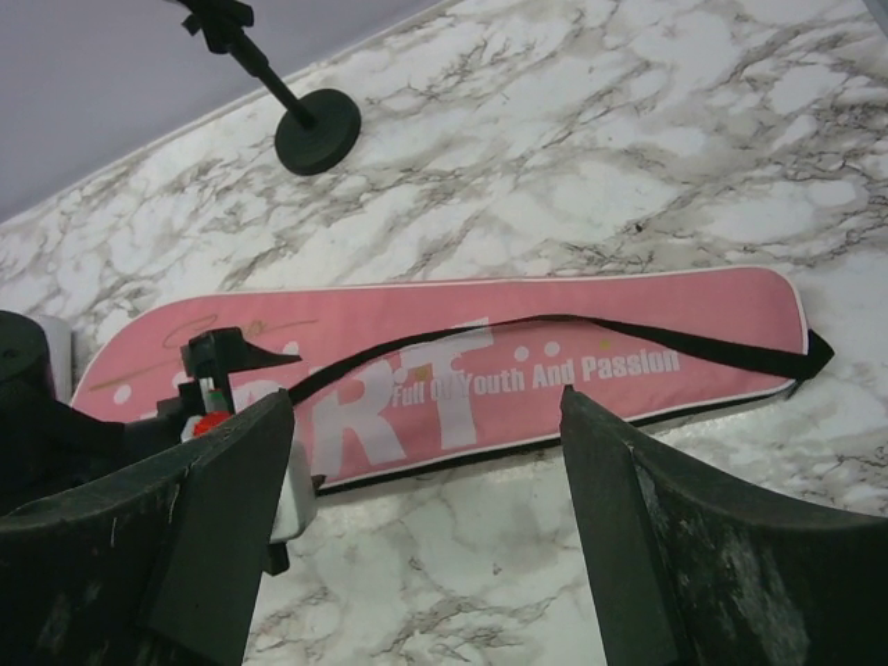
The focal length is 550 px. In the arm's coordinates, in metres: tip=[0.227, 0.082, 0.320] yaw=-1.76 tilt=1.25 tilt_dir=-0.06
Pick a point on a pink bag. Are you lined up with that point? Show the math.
Pink bag: pixel (668, 346)
Spot straight below the gripper: (585, 489)
Gap right in the picture ≈ 0.073 m
Gap up in the picture ≈ 0.095 m
Picture right, in the arm's axes = (cos(yaw), sin(yaw)) = (cos(-1.76), sin(-1.76)) = (-0.188, -0.982)
Picture up, in the arm's axes = (-sin(yaw), cos(yaw)) = (0.982, -0.188)
Move = gap right · picture right + gap up · picture up = 0.073 · (-0.188, -0.982) + 0.095 · (0.982, -0.188) = (0.080, -0.090) m
New position = tip + move = (0.227, 0.082) + (0.080, -0.090) = (0.307, -0.008) m
Distance to move = √(0.080² + (-0.090)²) = 0.120 m
Lined up (within 0.02 m)? 0.120 ≥ 0.02, so no
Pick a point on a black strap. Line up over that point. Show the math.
Black strap: pixel (747, 357)
Spot straight below the gripper: (585, 489)
Gap right in the picture ≈ 0.123 m
Gap up in the picture ≈ 0.082 m
Picture right, in the arm's axes = (cos(yaw), sin(yaw)) = (cos(-1.76), sin(-1.76)) = (-0.188, -0.982)
Picture up, in the arm's axes = (-sin(yaw), cos(yaw)) = (0.982, -0.188)
Move = gap right · picture right + gap up · picture up = 0.123 · (-0.188, -0.982) + 0.082 · (0.982, -0.188) = (0.057, -0.136) m
New position = tip + move = (0.227, 0.082) + (0.057, -0.136) = (0.284, -0.054) m
Distance to move = √(0.057² + (-0.136)²) = 0.147 m
Lined up to begin with (within 0.02 m)? 0.147 ≥ 0.02, so no
